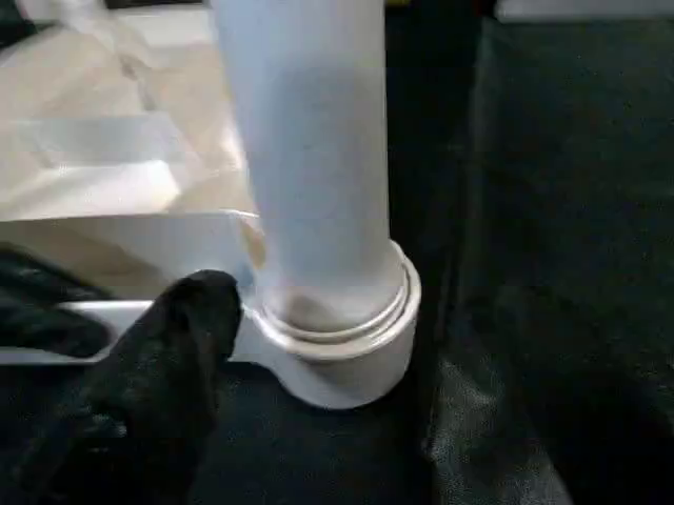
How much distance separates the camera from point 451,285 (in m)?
0.229

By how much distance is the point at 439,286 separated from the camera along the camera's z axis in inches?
9.01

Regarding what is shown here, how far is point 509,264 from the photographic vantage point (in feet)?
0.784

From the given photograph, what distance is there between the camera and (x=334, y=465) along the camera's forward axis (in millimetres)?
164

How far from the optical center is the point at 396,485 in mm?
156

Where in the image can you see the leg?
(311, 158)

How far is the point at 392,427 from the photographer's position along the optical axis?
17.2 centimetres
